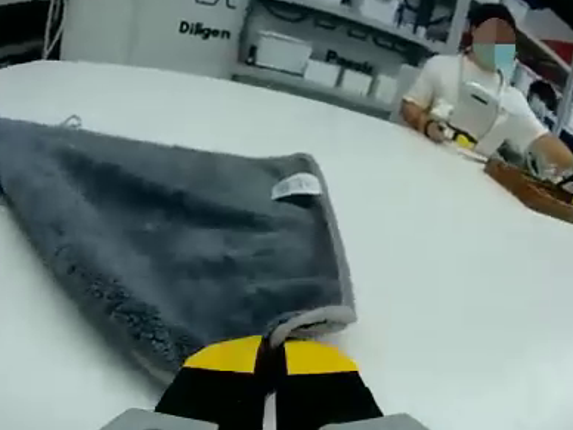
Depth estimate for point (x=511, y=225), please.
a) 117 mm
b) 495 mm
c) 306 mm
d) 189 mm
b) 495 mm

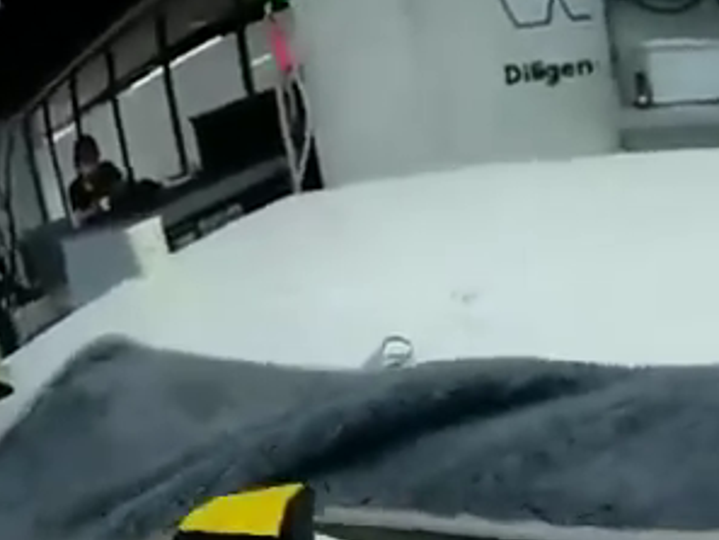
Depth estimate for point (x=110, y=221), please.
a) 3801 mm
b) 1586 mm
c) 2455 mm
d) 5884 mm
c) 2455 mm

